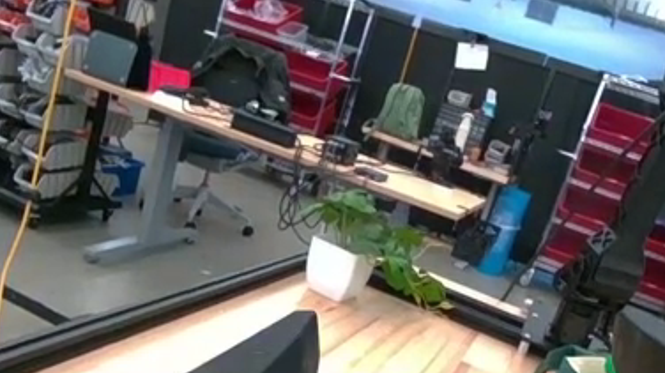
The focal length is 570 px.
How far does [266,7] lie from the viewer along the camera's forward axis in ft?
14.51

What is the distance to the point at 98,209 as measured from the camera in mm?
3344

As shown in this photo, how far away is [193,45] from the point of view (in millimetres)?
4602

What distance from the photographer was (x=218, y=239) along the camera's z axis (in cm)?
356.1

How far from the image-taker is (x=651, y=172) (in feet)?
2.04

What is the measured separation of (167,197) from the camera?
3142mm

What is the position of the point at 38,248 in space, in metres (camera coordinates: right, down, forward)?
(-1.310, 0.290, 2.774)

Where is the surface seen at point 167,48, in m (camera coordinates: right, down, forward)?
(-1.225, -1.029, 4.689)

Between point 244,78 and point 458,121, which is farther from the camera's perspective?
point 458,121

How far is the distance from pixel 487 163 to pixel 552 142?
1.822 ft

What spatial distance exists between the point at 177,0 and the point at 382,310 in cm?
435.9

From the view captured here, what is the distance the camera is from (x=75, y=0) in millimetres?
2535

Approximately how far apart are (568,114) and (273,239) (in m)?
2.23

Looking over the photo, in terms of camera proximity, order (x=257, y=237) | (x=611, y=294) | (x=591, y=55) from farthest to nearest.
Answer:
(x=591, y=55) > (x=257, y=237) > (x=611, y=294)

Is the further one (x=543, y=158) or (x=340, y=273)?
(x=543, y=158)

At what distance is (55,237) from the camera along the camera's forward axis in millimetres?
2956

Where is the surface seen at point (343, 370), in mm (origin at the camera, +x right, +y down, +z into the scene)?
(11, 178, 543)

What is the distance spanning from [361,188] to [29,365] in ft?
6.44

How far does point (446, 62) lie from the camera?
13.742 feet

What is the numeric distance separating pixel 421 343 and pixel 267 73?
2.97m

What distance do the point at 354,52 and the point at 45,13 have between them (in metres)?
2.04

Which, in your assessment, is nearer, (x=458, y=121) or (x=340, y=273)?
(x=340, y=273)

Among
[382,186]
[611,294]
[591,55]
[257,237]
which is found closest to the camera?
[611,294]
